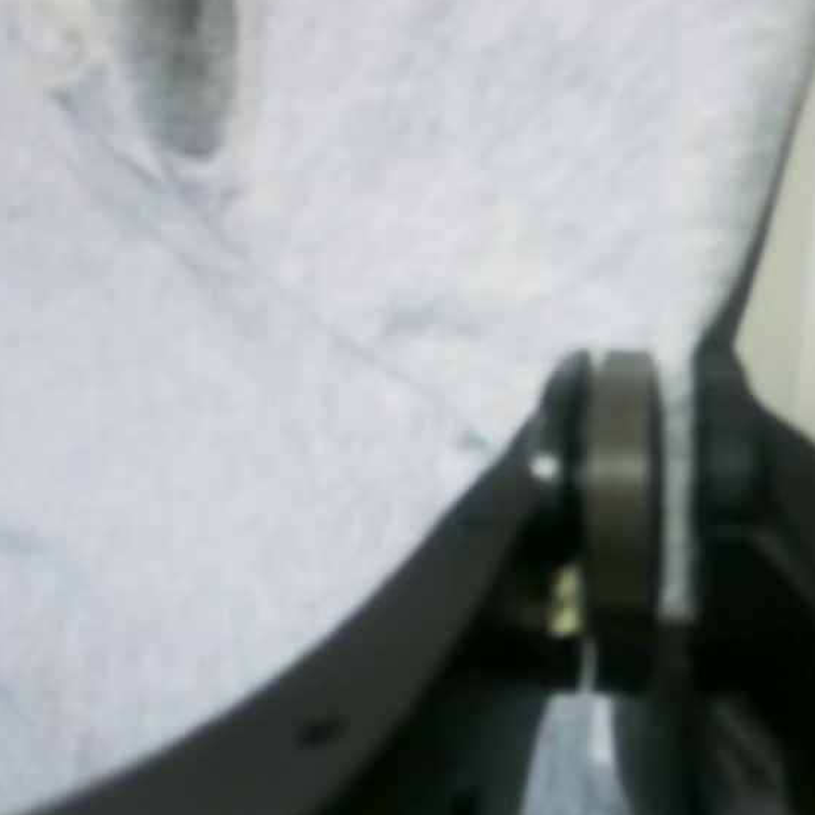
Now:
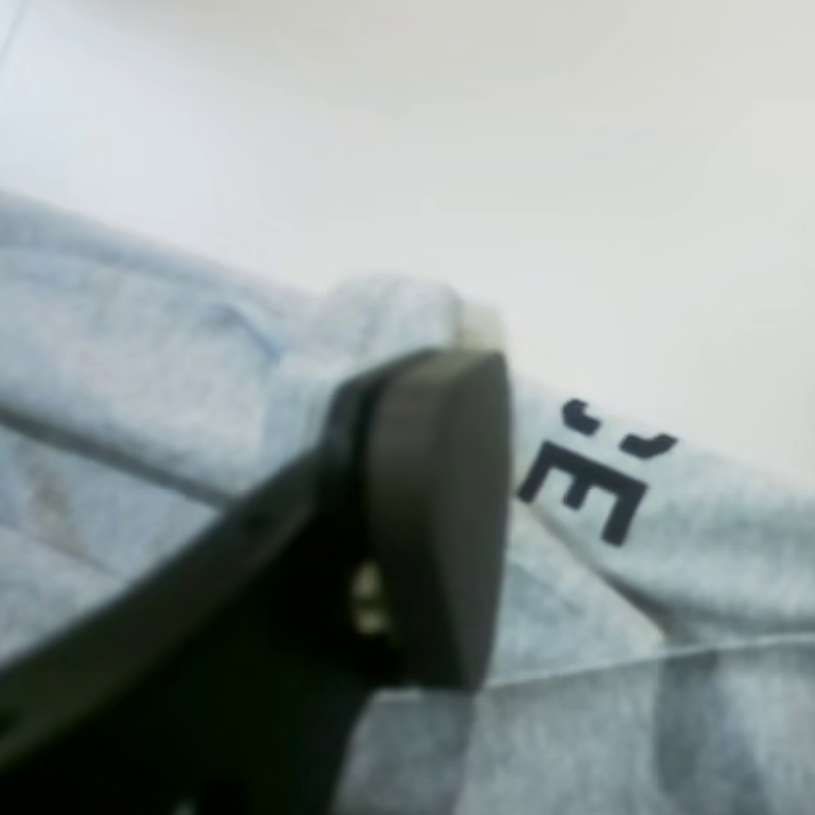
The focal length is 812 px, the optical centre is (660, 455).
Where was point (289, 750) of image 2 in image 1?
on the gripper
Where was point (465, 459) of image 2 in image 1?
on the gripper
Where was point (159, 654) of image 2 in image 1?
on the gripper
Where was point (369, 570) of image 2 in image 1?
on the gripper
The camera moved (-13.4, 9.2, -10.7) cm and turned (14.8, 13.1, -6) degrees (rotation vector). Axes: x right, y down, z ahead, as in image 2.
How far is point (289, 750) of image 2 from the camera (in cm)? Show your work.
Match in image 1: it moves with the camera, so can't triangulate
Estimated depth ≈ 7.7 cm
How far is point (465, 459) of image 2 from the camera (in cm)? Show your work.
Match in image 1: it moves with the camera, so can't triangulate
Estimated depth ≈ 9.4 cm
